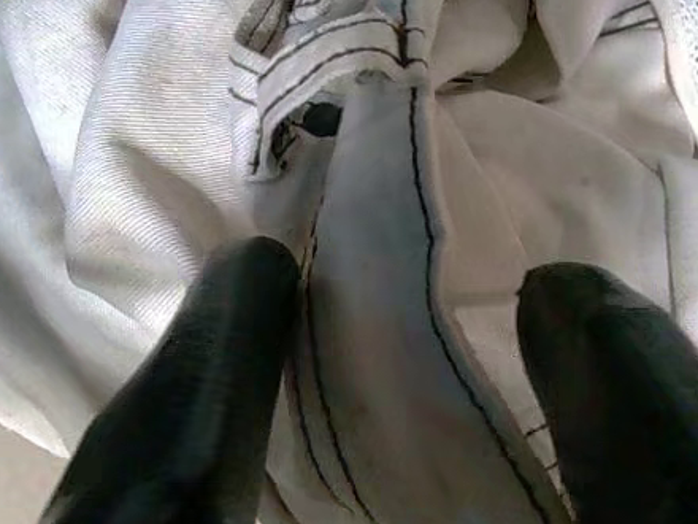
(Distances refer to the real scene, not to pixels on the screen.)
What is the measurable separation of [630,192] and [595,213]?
11 mm

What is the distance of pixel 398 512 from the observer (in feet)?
0.284

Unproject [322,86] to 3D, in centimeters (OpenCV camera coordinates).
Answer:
(-0.4, -3.0, 10.8)

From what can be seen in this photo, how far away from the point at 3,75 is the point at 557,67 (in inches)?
5.48

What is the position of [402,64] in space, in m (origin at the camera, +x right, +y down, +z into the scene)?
(0.009, -0.032, 0.103)

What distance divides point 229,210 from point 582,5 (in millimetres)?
106

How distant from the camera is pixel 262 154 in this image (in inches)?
4.71

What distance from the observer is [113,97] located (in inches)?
5.18

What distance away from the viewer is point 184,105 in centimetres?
13.2

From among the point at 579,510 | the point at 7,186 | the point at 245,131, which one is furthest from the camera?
the point at 7,186

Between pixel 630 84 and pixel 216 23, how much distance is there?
0.117m

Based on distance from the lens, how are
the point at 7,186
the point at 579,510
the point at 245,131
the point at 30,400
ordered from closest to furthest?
the point at 579,510 < the point at 245,131 < the point at 7,186 < the point at 30,400

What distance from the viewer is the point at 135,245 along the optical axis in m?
0.129

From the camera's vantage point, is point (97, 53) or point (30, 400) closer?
point (97, 53)

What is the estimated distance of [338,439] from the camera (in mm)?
92

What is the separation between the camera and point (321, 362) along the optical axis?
9.5cm

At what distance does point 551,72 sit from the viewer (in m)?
0.169

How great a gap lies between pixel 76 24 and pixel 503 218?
0.335ft

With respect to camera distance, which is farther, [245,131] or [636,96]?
[636,96]

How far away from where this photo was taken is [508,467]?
0.078 meters

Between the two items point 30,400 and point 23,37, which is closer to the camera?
point 23,37

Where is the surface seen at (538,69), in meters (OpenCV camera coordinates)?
(0.051, -0.052, 0.168)
